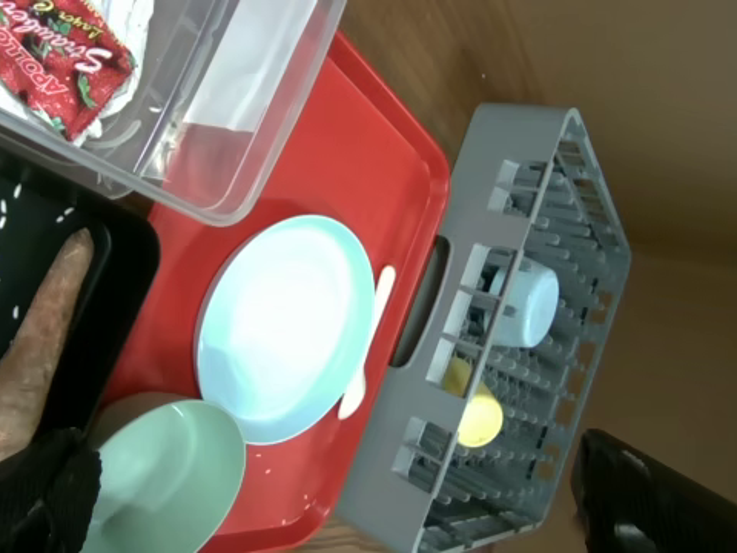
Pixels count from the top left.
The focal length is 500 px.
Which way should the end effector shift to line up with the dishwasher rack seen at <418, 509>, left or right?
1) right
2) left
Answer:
1)
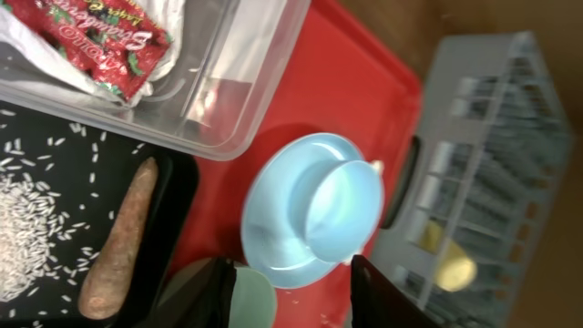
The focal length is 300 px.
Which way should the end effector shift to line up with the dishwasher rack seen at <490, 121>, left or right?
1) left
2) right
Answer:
2)
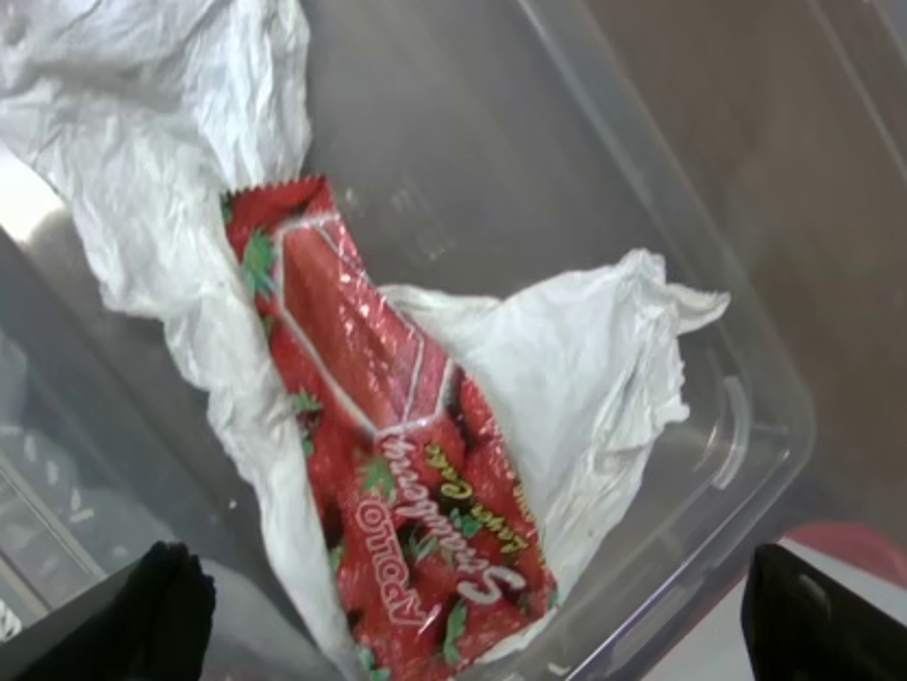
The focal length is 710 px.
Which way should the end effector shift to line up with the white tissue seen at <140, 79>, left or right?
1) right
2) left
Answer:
2)
